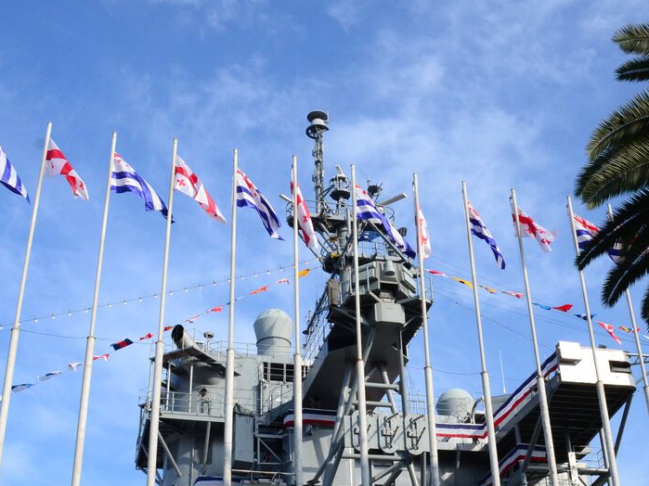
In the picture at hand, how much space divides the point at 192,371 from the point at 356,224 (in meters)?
11.3

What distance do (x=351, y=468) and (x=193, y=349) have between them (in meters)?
7.52

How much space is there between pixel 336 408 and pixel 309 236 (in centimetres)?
1067

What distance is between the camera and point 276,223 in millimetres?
27537

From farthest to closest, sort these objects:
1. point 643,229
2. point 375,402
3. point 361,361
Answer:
point 375,402 > point 361,361 > point 643,229

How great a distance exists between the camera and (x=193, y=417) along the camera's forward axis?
3404 cm

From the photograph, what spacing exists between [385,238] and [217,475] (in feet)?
35.0

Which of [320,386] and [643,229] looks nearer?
[643,229]

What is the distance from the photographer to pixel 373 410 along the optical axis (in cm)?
3422

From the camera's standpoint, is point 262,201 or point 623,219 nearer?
point 623,219

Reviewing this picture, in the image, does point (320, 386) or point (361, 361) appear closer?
point (361, 361)

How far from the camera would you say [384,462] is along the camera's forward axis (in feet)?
110

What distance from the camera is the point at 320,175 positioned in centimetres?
4095

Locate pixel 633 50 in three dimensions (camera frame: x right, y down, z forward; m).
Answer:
(4.80, -2.99, 13.98)

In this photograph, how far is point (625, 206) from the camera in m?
15.1

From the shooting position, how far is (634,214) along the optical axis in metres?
14.9

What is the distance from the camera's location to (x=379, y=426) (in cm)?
3363

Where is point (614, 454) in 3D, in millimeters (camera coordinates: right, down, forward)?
(8875, 6475, 27413)

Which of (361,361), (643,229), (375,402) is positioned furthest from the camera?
(375,402)

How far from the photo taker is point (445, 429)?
34.7 meters

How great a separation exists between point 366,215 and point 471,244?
4.09 metres

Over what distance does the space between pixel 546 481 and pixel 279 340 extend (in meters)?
12.5

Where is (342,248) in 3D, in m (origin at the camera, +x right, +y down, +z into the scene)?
(0.73, 0.21, 36.74)
